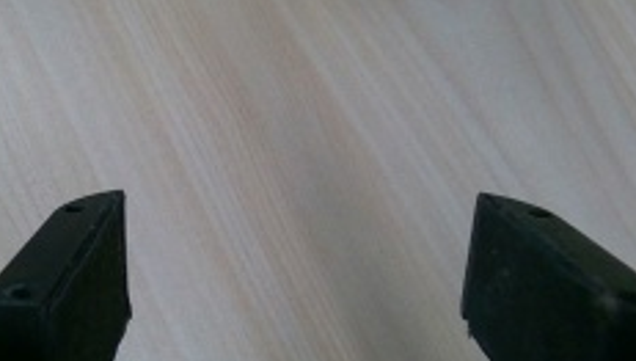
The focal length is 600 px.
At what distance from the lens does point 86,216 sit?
0.09 meters

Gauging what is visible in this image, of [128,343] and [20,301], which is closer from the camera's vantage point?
[20,301]

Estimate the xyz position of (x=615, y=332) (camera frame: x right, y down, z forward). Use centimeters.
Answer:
(3.4, 1.7, 7.3)

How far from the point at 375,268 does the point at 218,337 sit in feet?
0.18

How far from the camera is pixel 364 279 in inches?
7.70

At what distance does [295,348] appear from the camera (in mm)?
193

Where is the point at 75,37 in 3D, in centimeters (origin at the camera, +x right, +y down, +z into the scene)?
(-8.4, -5.0, 19.9)

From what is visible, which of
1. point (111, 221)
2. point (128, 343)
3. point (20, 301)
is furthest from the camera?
point (128, 343)

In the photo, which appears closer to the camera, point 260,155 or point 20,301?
point 20,301

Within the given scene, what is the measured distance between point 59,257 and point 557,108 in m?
0.17

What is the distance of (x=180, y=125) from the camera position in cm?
19.8

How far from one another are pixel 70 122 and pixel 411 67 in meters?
0.12

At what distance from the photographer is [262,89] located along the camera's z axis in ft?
0.66

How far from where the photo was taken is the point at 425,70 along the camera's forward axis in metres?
0.20

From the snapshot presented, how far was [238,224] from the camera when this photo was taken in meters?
0.20

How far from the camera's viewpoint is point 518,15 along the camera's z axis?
206 millimetres

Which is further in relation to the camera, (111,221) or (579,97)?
(579,97)

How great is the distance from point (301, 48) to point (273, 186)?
0.155 feet

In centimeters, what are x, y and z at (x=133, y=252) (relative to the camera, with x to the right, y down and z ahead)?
(-6.2, 2.4, 19.3)

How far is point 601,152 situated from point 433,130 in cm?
5.3

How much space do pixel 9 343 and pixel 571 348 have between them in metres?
0.07

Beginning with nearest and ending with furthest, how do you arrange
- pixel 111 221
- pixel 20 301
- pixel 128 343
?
pixel 20 301
pixel 111 221
pixel 128 343

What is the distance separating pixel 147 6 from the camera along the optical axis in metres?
0.20
